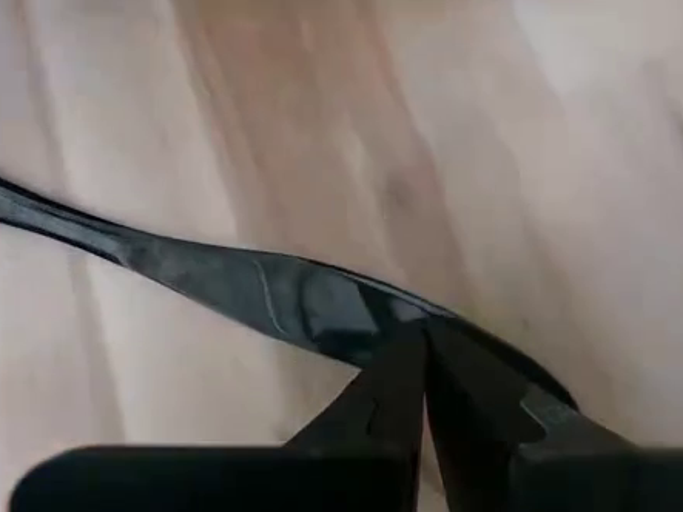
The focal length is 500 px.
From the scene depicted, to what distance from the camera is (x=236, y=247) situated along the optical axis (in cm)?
12.0

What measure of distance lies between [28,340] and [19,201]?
3.8 centimetres

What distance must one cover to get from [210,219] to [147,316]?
3.0cm

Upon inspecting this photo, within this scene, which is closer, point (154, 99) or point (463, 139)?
point (463, 139)

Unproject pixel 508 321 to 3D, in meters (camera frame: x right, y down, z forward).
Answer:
(0.034, 0.013, 0.099)

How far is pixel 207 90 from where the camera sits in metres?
0.124

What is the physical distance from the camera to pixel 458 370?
79 mm

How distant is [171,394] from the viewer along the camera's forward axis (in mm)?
125

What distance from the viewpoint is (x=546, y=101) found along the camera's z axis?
97 mm

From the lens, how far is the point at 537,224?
98mm

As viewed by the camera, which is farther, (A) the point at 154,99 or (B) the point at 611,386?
(A) the point at 154,99

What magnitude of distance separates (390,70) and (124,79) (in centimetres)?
7.2

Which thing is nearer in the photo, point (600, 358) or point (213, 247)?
point (600, 358)

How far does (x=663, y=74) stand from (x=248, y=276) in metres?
0.096

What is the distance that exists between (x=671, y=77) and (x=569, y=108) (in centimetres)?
1.9

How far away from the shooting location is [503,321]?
3.91 inches

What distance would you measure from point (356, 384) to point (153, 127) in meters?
0.091

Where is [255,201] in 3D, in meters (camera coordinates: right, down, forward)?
(-0.020, -0.013, 0.119)

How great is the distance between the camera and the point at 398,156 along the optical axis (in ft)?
0.353

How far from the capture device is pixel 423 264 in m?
0.105

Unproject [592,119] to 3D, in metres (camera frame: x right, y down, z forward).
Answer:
(0.049, -0.027, 0.094)
